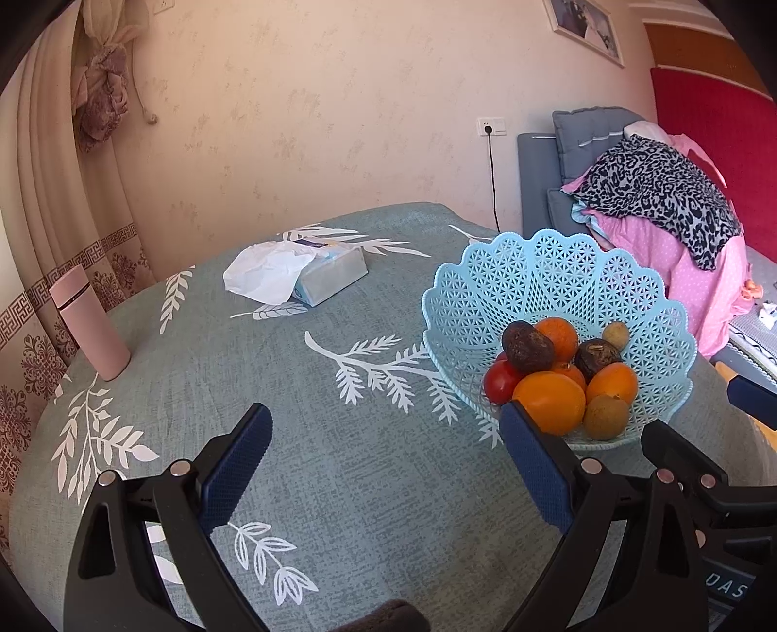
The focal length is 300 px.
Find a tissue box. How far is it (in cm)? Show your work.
Position in the image: (330, 272)
Opposite edges: (328, 298), (333, 244)
Apparent size = √((333 − 328)² + (298 − 244)²) = 54 px
Actual size ≈ 6.4 cm
Depth = focal length × actual size ÷ apparent size = 300 × 6.4 ÷ 54 = 35.6 cm
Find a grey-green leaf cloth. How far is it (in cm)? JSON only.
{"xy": [381, 492], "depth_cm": 15.9}
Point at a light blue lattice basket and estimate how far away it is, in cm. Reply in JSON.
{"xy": [508, 279], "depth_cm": 26.6}
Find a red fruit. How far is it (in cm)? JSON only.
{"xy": [500, 380], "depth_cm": 17.3}
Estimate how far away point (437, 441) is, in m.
0.18
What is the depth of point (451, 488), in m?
0.15
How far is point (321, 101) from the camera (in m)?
0.85
